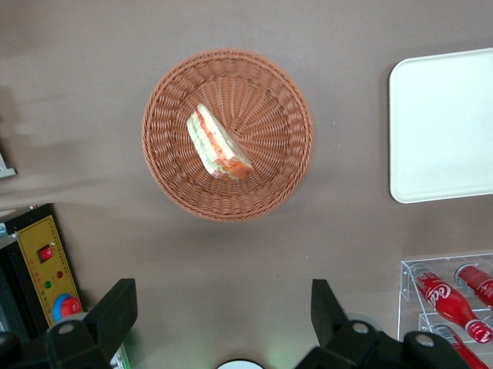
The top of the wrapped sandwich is 129 mm above the table.
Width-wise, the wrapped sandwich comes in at 54 mm.
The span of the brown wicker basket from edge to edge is 291 mm.
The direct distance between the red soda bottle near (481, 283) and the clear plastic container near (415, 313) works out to 149 mm.
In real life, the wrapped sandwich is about 138 mm long.
